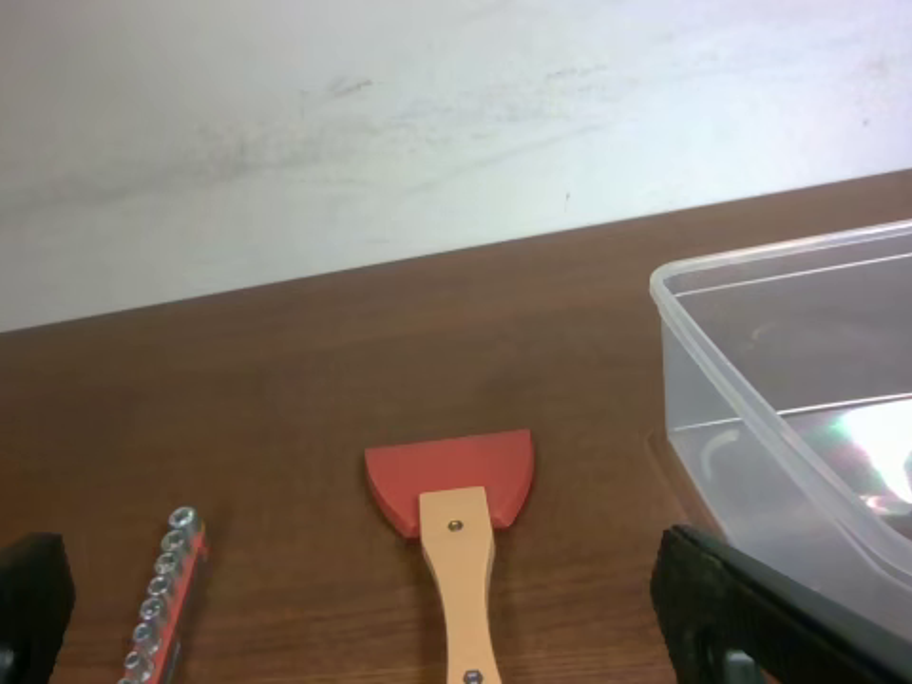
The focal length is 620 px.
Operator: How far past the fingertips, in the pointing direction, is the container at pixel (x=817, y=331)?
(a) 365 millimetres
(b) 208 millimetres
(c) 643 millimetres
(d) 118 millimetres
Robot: b
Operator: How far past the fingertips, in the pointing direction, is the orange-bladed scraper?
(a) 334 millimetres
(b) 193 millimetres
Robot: b
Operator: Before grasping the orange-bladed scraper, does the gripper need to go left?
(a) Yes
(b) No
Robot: b
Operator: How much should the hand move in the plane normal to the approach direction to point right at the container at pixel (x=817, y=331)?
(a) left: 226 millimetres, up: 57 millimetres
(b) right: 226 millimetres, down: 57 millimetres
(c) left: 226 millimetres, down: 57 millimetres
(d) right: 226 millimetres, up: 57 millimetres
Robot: b
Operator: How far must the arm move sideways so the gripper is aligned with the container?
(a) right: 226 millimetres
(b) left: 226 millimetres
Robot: a
